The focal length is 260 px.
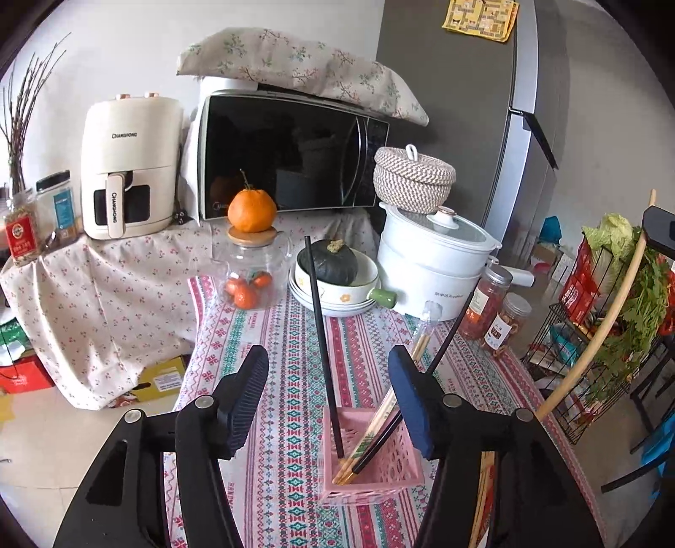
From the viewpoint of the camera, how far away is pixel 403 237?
433mm

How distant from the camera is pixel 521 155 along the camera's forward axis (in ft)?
1.507

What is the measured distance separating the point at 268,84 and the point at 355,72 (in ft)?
0.677

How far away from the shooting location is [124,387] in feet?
1.325

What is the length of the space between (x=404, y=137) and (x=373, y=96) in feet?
1.028

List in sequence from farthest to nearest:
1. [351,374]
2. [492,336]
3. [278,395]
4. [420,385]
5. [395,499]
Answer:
[492,336] > [351,374] > [278,395] > [395,499] > [420,385]

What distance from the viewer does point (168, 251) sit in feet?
1.546

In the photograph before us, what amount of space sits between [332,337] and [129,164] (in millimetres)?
497

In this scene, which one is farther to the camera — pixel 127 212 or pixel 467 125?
pixel 467 125

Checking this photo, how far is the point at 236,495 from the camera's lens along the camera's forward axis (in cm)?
18.5

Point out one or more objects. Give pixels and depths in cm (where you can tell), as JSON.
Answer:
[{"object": "clear wrapper", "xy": [382, 417]}, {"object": "dark green pumpkin", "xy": [333, 261], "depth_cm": 43.0}, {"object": "lid", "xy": [464, 231], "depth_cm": 45.7}]

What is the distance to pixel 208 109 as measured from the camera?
0.337m

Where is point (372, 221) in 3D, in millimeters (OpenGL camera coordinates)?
(134, 198, -795)

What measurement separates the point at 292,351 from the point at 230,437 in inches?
12.62

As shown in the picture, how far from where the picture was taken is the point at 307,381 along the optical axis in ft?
1.095

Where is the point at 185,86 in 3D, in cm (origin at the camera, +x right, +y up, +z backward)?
(-34.9, 48.1, -41.5)

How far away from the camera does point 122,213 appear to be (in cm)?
33.7

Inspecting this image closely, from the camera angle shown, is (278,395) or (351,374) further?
(351,374)
